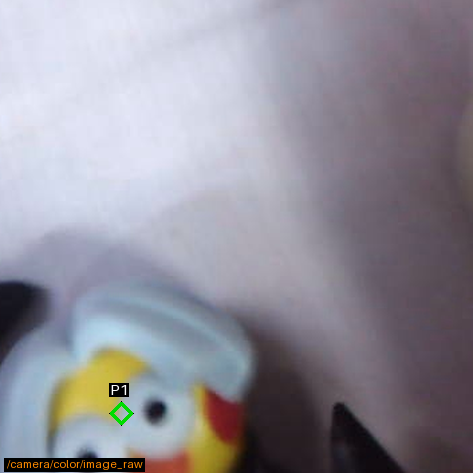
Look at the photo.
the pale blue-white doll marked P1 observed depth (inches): 3.6
